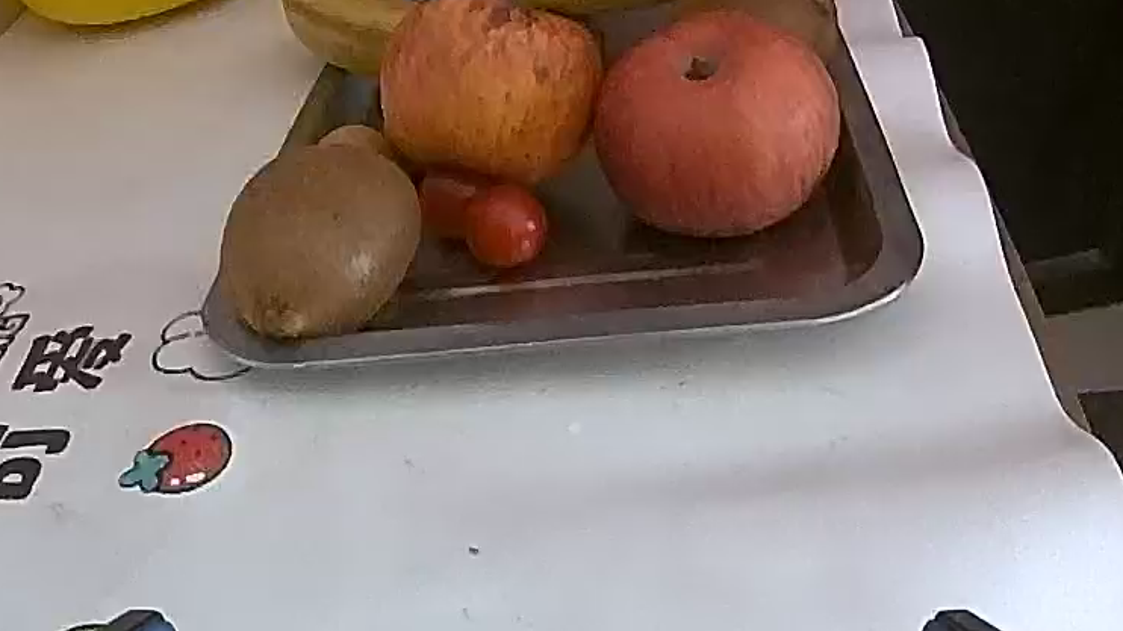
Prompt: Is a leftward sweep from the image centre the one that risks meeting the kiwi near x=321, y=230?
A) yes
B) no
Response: A) yes

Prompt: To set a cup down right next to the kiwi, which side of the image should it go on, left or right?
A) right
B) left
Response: B) left

